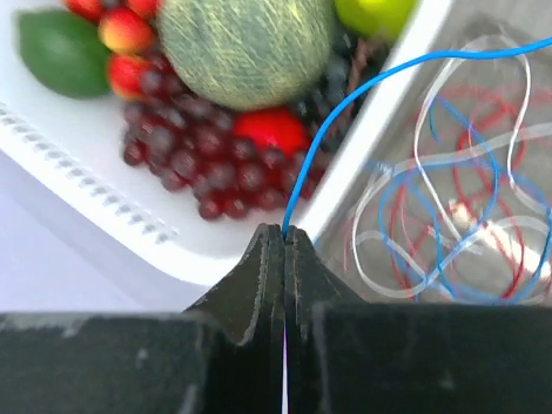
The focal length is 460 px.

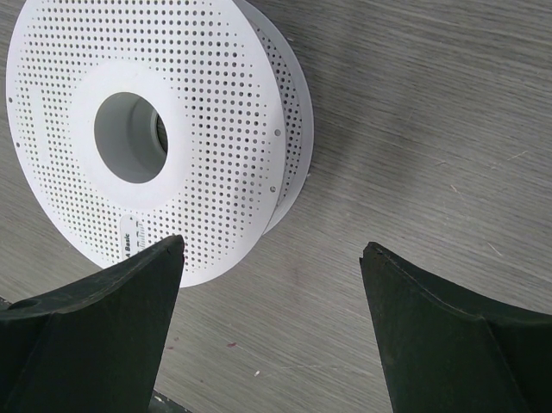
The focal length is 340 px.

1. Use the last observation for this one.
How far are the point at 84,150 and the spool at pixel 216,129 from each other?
9.8 cm
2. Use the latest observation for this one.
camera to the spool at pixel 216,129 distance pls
18.2 cm
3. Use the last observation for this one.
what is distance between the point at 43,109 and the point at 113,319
19.1 cm
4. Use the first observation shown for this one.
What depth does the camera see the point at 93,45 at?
37.5 cm
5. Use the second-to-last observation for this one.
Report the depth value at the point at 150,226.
30.9 cm
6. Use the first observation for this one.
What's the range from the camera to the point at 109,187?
32.7 cm
